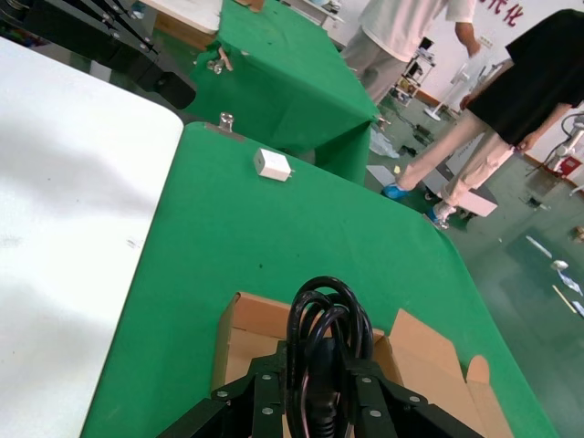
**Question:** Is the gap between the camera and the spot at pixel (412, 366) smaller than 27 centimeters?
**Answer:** no

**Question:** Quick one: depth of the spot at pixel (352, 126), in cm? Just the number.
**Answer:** 120.8

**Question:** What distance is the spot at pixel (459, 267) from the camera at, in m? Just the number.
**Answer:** 0.721

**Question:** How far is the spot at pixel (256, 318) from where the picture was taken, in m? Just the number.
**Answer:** 0.355

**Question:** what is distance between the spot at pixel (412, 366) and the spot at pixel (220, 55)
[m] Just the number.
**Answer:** 0.938

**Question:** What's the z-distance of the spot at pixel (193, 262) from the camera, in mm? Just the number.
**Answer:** 406

